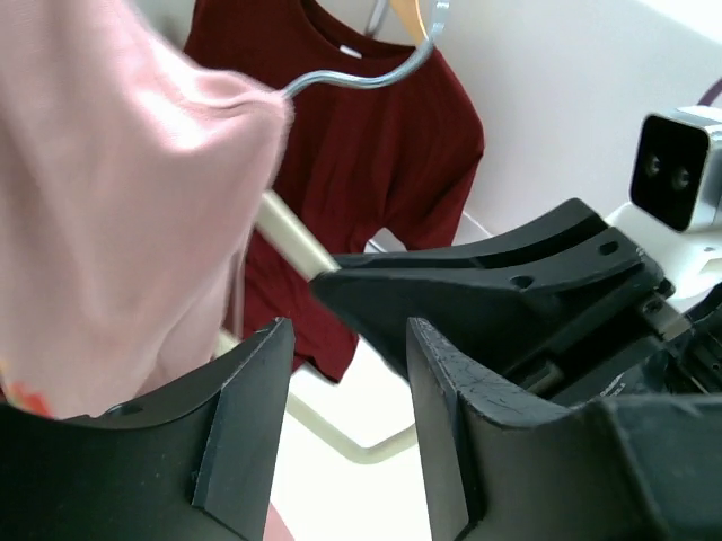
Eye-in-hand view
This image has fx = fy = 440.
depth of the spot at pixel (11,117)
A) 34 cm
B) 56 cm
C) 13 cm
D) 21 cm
C
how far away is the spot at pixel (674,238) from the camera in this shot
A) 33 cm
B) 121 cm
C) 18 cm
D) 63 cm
C
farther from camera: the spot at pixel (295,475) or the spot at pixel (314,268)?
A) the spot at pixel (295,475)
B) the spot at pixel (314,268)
A
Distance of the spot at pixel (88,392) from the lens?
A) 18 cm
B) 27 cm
A
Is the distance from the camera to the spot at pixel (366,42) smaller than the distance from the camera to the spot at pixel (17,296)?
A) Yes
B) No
B
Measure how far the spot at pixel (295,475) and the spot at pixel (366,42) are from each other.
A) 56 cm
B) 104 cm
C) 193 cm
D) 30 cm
A
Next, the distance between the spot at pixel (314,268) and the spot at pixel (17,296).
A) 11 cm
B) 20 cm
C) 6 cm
A
